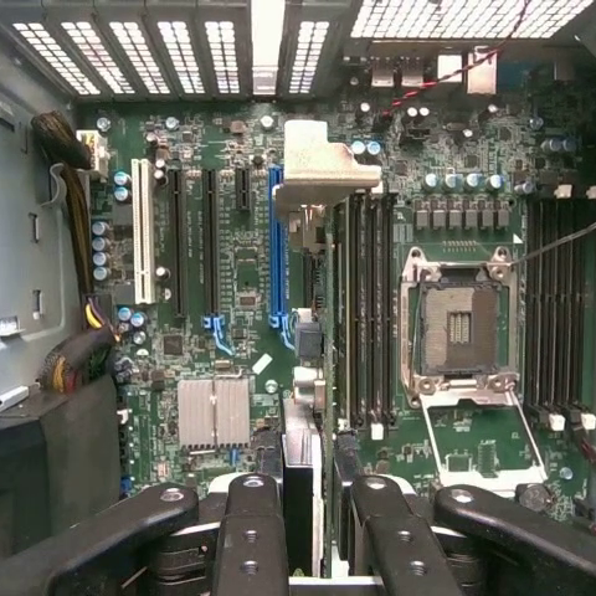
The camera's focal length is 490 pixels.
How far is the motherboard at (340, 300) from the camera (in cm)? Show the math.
Physical span ≈ 30.9 cm
Endpoints: (112, 310), (594, 290)
Apparent span = √((594 − 112)² + (310 − 290)²) = 482 px
Depth = focal length × physical span / apparent span = 490 × 30.9 / 482 = 31.4 cm
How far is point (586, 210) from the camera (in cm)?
30.8
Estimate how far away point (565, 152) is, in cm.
30.9
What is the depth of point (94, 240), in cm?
29.6
